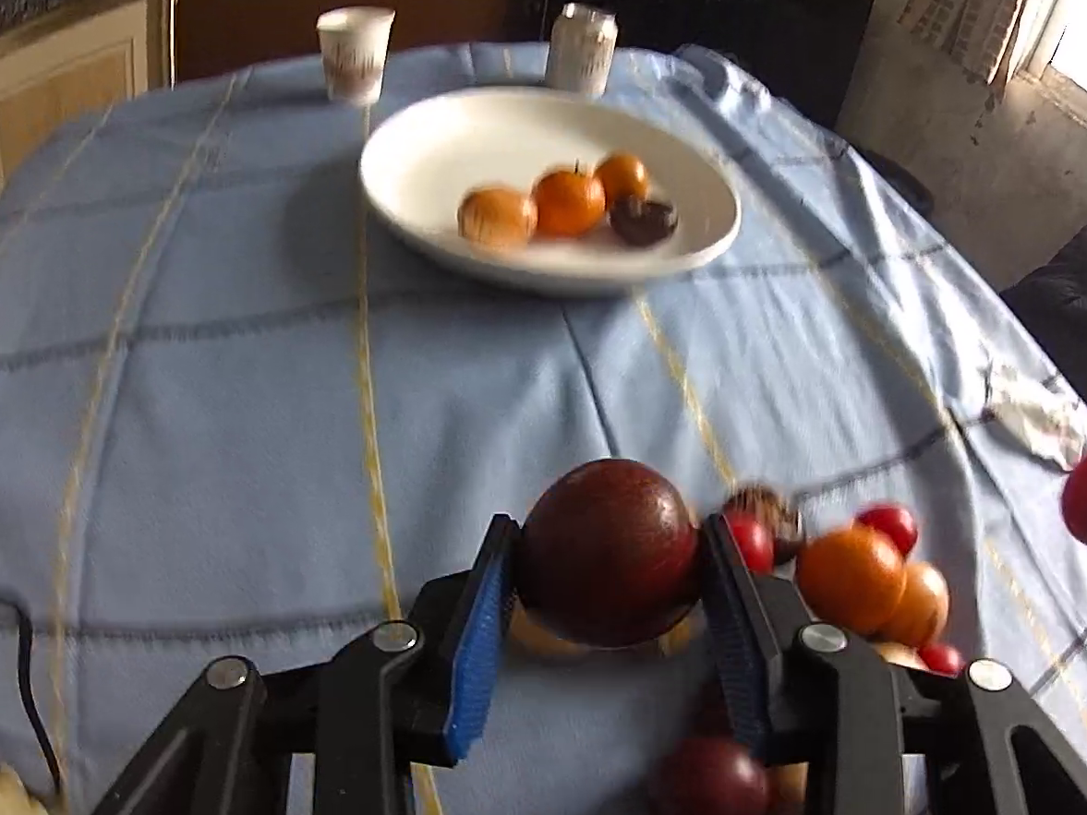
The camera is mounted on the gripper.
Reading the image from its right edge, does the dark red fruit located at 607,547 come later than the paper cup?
no

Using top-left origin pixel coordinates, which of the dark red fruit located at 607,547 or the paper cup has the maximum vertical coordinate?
the dark red fruit

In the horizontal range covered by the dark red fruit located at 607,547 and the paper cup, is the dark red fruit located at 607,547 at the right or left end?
right

